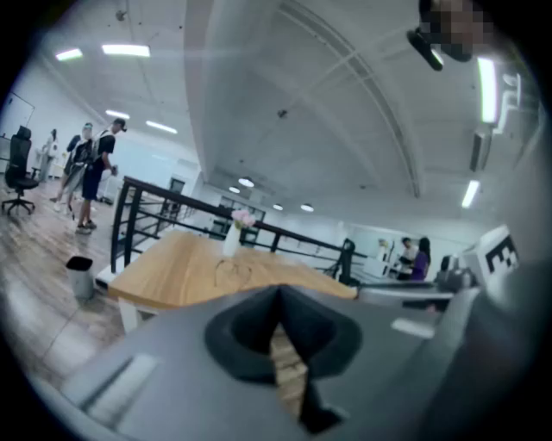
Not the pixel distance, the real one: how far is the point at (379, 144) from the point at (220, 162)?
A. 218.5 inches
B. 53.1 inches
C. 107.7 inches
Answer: A
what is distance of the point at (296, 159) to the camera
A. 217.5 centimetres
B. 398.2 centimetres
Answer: B
